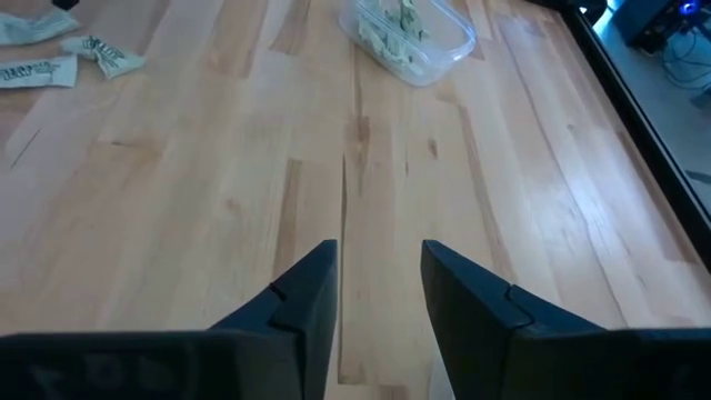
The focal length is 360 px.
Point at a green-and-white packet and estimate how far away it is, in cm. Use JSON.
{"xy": [117, 61], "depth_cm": 28.0}
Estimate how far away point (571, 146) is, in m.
0.391
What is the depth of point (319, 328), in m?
0.074
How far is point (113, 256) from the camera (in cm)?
20.8
